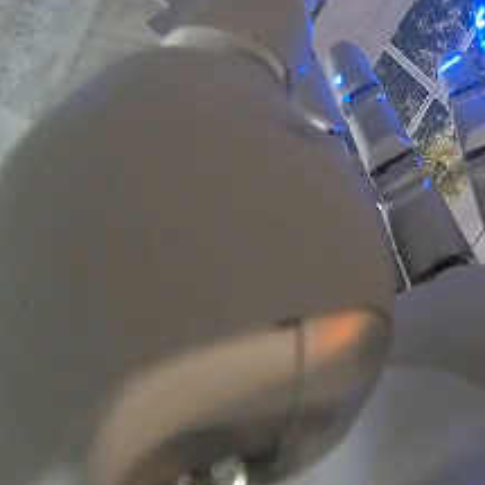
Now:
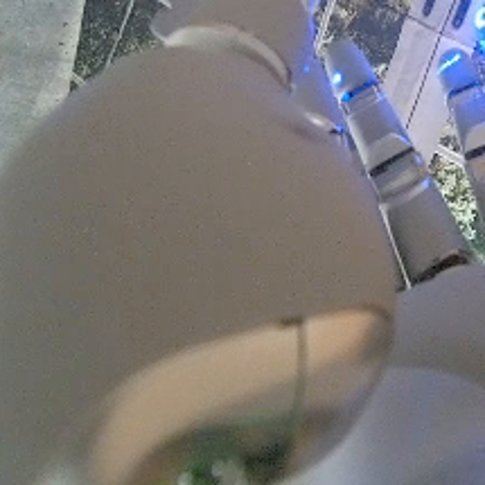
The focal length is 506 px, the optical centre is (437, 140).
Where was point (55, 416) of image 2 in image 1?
on the gripper
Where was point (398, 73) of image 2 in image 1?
out of view
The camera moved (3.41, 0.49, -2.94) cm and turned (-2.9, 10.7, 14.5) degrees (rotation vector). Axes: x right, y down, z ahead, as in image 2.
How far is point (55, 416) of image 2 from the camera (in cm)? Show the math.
Same point in image 1: it moves with the camera, so can't triangulate
Estimated depth ≈ 4.0 cm
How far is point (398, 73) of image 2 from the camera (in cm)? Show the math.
Same point in image 1: out of view, so can't triangulate
Estimated depth ≈ 64.3 cm
